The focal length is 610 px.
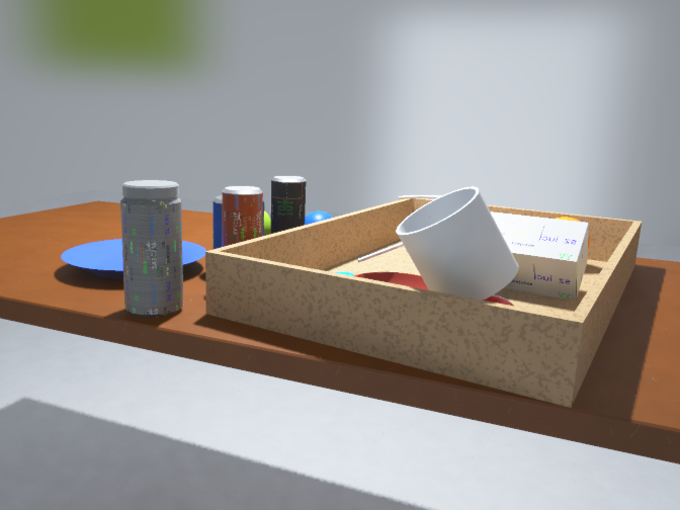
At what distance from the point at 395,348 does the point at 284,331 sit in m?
0.129

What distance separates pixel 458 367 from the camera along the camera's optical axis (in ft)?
1.859

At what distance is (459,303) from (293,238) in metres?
0.334

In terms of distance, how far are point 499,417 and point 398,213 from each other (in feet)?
2.073

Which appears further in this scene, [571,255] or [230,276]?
[571,255]

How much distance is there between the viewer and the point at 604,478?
5.471ft

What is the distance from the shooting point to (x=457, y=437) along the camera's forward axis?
71.98 inches

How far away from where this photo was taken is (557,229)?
32.15 inches

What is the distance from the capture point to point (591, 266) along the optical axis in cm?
101.0

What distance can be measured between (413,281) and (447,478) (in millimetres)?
1016

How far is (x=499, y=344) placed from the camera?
54.4cm

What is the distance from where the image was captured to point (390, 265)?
961mm

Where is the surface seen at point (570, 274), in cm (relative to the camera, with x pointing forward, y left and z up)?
(79.0, -28.9, -2.5)

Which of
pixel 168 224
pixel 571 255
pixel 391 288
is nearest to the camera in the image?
pixel 391 288

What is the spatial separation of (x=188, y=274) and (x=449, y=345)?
44.3 cm

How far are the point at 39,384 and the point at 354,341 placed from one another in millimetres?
1770

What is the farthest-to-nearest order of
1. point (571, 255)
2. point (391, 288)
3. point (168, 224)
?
point (571, 255), point (168, 224), point (391, 288)

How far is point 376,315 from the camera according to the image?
59.8 centimetres

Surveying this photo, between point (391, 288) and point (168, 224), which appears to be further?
point (168, 224)

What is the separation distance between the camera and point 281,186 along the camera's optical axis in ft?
3.001

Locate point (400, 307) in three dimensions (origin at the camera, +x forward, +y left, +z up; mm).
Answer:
(584, -57, -49)

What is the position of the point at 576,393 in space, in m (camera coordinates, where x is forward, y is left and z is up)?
(0.543, -0.204, -0.120)
